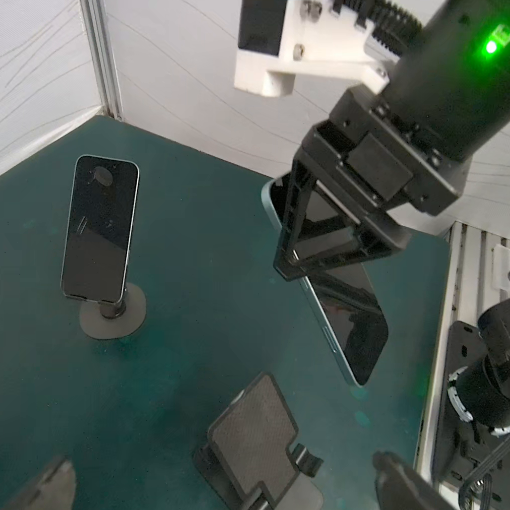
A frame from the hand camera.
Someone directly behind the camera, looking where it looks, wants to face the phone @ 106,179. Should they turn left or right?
left
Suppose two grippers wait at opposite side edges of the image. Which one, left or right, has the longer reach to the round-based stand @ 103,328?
right
